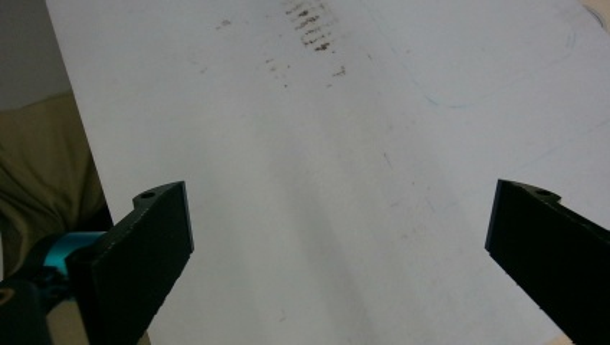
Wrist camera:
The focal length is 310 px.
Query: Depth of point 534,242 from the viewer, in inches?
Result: approx. 3.1 in
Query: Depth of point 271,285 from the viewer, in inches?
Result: approx. 9.7 in
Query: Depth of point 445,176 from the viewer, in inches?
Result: approx. 10.6 in
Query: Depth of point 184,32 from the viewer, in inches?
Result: approx. 12.4 in
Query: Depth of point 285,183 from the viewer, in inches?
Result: approx. 10.6 in
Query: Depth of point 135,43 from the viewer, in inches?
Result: approx. 12.3 in
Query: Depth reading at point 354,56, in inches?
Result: approx. 12.0 in
